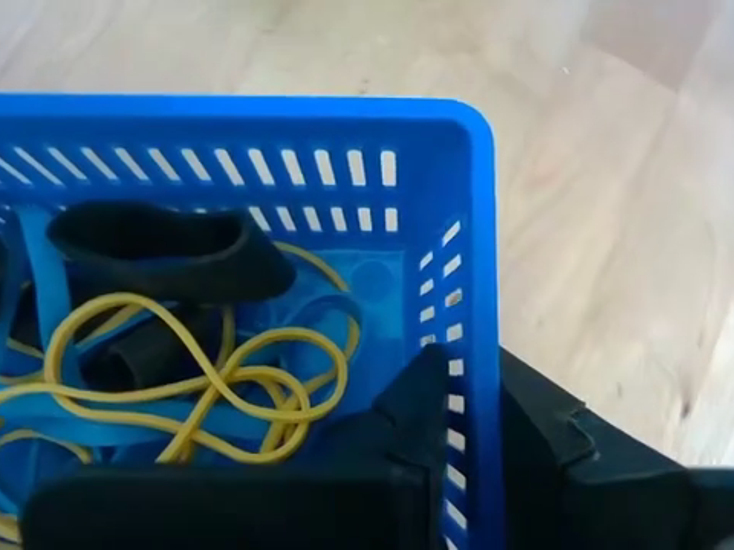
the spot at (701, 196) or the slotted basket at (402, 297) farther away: the spot at (701, 196)
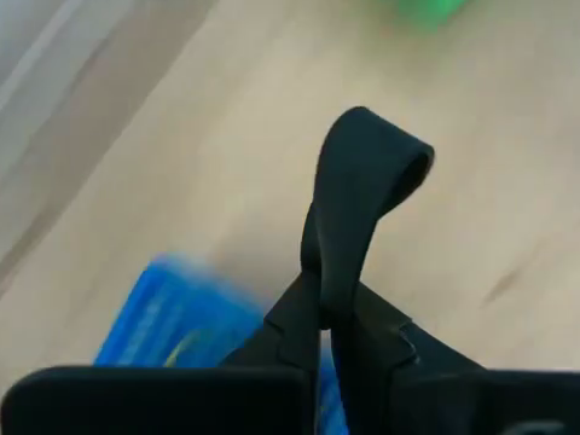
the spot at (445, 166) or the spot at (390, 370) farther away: the spot at (445, 166)
